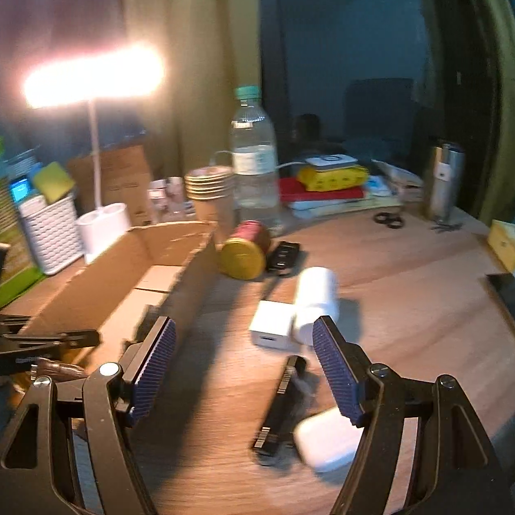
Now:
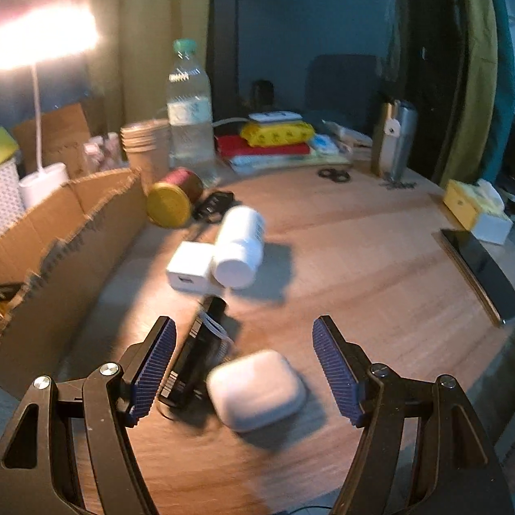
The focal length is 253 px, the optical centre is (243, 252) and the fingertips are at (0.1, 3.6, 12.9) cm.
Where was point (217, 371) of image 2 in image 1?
[303, 423]
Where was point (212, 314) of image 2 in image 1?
[297, 372]
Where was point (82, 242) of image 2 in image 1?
[171, 304]
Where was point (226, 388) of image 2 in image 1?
[311, 438]
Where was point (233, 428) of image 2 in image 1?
[316, 470]
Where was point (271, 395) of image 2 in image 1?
[348, 442]
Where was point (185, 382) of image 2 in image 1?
[276, 434]
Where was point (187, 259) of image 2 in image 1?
[268, 318]
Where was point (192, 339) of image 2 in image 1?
[280, 396]
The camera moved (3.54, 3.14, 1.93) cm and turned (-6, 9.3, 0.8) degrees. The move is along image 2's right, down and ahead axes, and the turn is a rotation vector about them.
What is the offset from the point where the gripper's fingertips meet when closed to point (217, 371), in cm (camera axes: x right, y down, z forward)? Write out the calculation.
Same point in image 1: (303, 423)
Lens distortion: too large to triangulate
Depth ≈ 13.6 cm
Right of the camera ≈ -1.5 cm
Down from the camera ≈ 7.0 cm
From the fingertips = (right, down, depth) - fingertips = (-1.5, 7.0, 13.6) - (0.1, 3.6, 12.9) = (-1.6, 3.4, 0.7) cm
Would closing now pinch that exact spot? no
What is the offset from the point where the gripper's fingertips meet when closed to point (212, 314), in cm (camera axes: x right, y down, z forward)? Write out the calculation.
Same point in image 1: (297, 372)
Lens distortion: too large to triangulate
Depth ≈ 17.4 cm
Right of the camera ≈ -2.2 cm
Down from the camera ≈ 4.4 cm
From the fingertips = (right, down, depth) - fingertips = (-2.2, 4.4, 17.4) - (0.1, 3.6, 12.9) = (-2.3, 0.8, 4.5) cm
Would closing now pinch that exact spot? no
